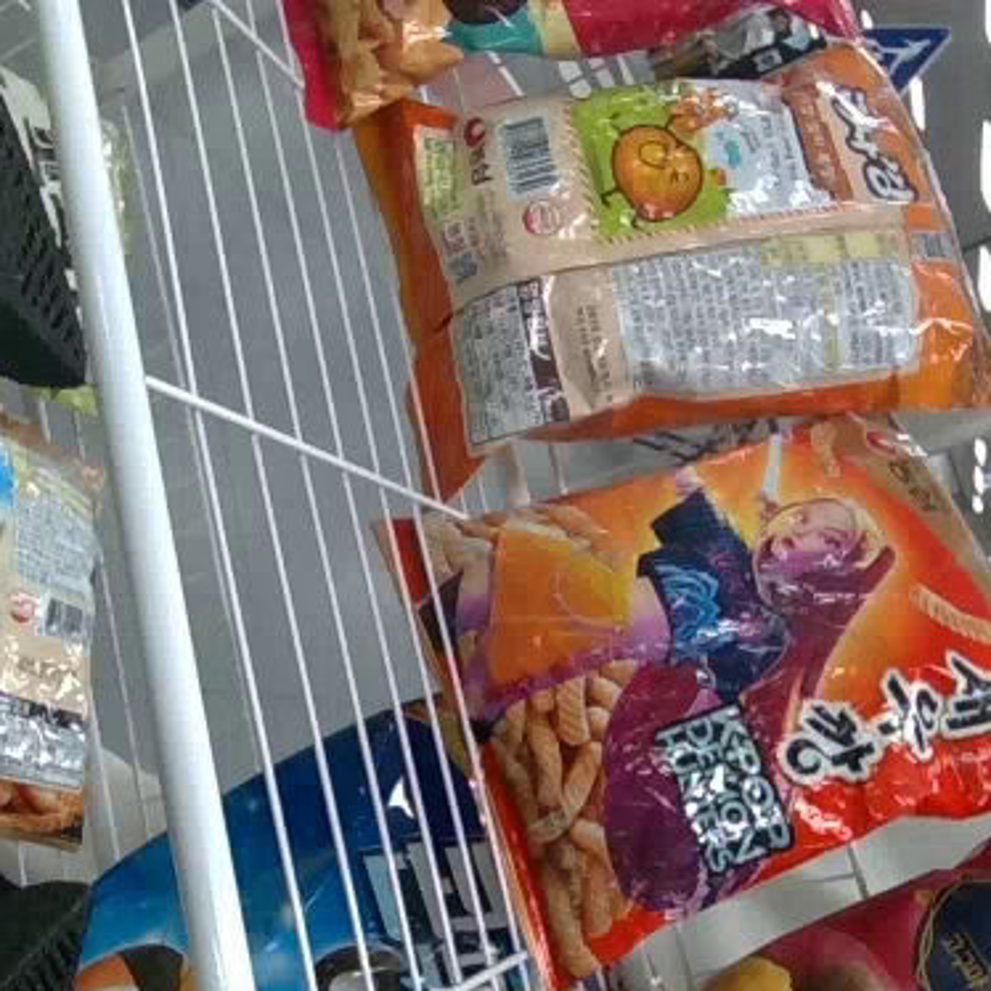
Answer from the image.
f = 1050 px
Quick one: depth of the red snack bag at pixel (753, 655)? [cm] around 36 centimetres
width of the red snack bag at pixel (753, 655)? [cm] around 20 centimetres
